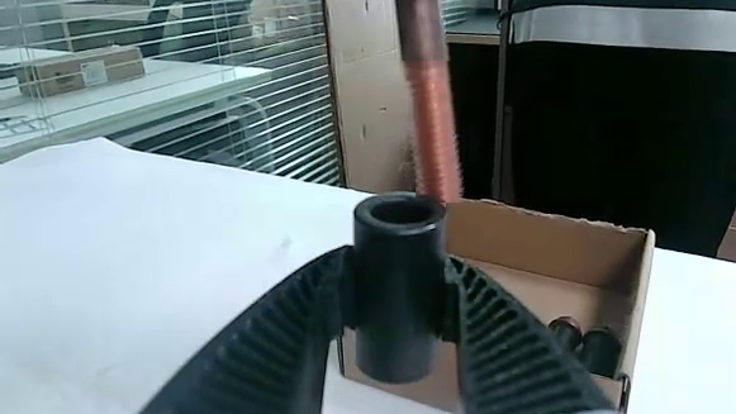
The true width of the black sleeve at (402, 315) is 22mm.
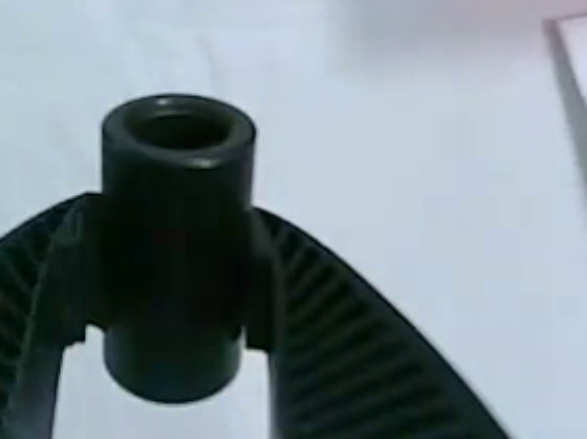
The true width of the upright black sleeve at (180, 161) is 23mm.
